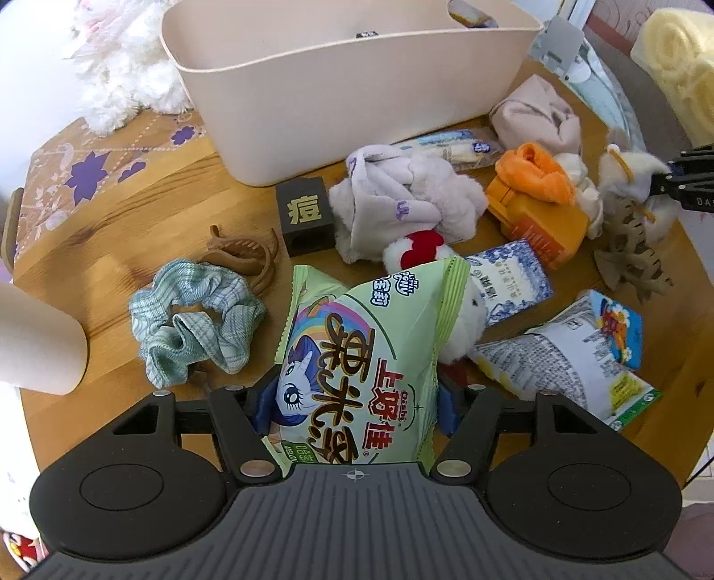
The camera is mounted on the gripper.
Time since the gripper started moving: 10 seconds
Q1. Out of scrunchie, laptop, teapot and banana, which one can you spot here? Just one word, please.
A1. Scrunchie

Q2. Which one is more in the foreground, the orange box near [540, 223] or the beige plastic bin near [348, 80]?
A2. beige plastic bin

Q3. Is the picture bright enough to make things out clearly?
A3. Yes, the scene is brightly lit and most things are easy to make out.

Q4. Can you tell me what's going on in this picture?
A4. A black robotic gripper is holding a green snack packet above a wooden table scattered with hair accessories, soft toys, small packages and a large bin.

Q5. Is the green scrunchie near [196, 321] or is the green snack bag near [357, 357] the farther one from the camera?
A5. green scrunchie

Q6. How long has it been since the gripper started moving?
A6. 10 seconds

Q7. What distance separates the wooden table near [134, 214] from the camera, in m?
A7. 0.235

